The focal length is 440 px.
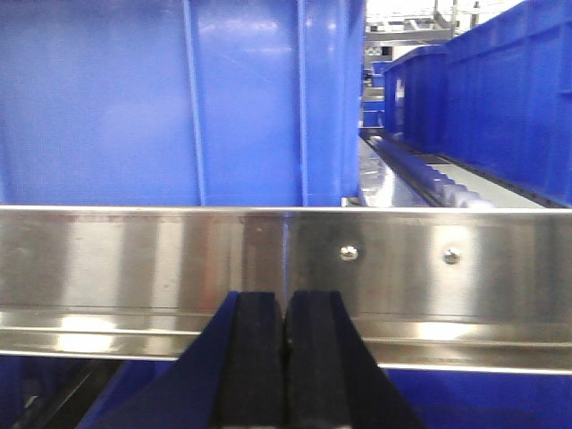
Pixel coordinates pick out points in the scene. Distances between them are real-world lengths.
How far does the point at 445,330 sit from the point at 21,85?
28.7 cm

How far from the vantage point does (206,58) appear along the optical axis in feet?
0.82

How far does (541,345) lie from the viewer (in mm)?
251

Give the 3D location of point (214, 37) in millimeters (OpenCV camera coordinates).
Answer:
(-34, -88, 248)

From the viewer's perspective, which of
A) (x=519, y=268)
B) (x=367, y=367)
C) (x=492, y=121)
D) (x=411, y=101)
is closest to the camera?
(x=367, y=367)

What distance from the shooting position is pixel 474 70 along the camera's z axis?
20.75 inches

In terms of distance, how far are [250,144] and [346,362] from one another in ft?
0.64

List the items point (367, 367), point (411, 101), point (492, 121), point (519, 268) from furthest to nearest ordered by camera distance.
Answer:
point (411, 101), point (492, 121), point (519, 268), point (367, 367)

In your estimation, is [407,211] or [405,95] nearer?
[407,211]

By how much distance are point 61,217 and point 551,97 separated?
365 mm

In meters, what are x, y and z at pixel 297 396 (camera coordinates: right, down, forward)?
(0.004, 0.033, 0.074)

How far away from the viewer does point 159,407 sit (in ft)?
0.22

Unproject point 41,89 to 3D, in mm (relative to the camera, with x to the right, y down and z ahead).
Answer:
(-140, -63, 267)

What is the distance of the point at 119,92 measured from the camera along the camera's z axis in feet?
0.87

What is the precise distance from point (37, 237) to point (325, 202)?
173 mm

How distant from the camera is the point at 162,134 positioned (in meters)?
0.27

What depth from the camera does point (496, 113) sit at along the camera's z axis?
45.8 cm

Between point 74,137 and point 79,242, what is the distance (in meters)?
0.06

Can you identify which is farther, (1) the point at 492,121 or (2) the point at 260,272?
(1) the point at 492,121

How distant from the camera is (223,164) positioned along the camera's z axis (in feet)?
0.88

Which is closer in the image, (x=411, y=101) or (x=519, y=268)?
(x=519, y=268)

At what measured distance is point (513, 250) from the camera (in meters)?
0.24

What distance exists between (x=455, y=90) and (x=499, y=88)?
0.494 ft
